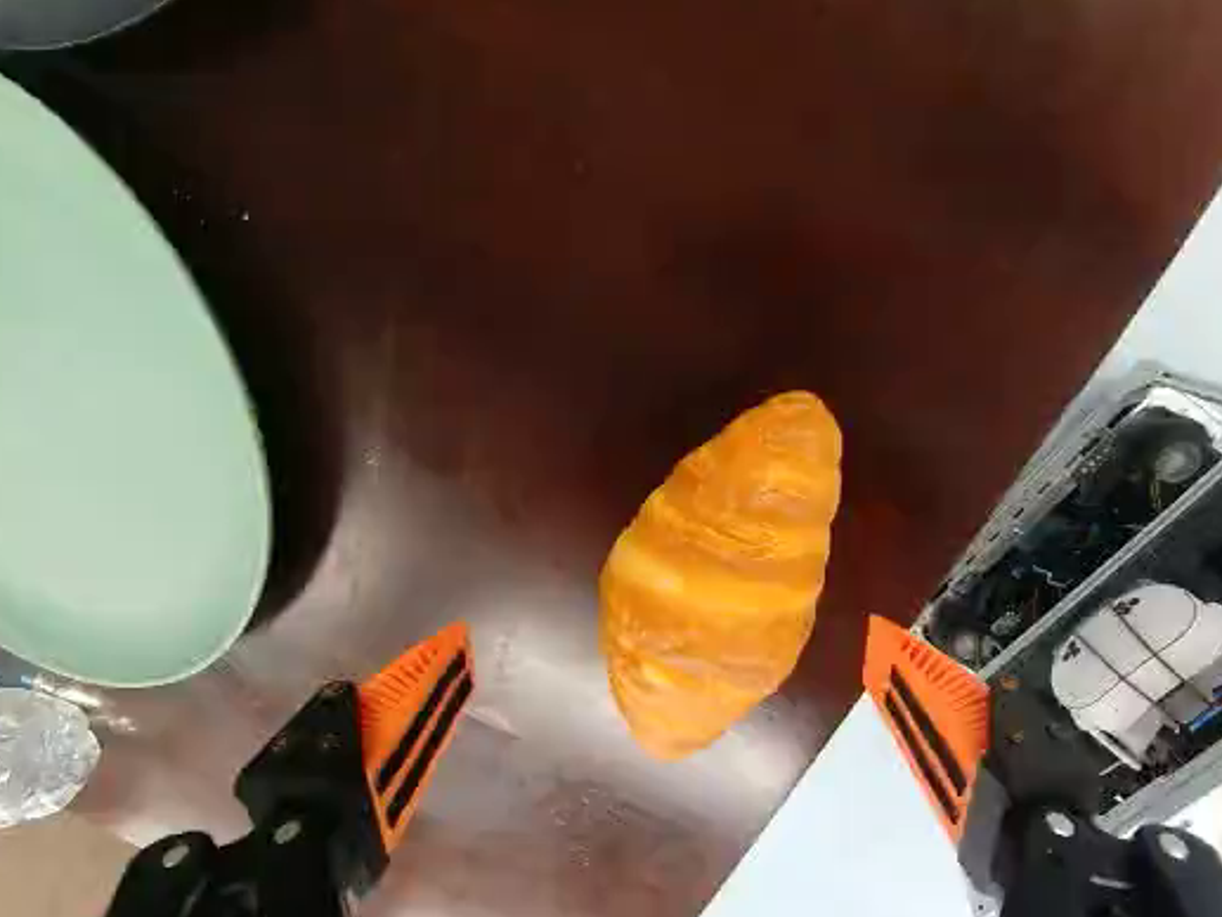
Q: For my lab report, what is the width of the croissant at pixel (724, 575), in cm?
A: 6.5 cm
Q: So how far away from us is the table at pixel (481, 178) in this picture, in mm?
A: It's about 167 mm away.
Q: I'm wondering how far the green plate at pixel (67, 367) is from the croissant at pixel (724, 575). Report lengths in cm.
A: Somewhere around 26.0 cm.
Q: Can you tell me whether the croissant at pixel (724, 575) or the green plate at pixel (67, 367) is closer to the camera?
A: I'd say the croissant.
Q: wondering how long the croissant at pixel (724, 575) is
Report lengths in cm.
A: About 10.9 cm.
